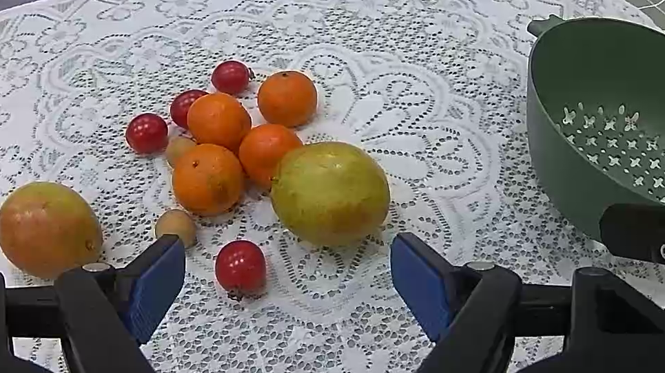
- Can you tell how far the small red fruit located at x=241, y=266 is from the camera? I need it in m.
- 0.285m
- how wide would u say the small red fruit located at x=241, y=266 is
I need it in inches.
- 1.2in
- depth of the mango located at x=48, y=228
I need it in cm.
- 27.7cm
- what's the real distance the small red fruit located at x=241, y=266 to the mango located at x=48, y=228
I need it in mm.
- 117mm
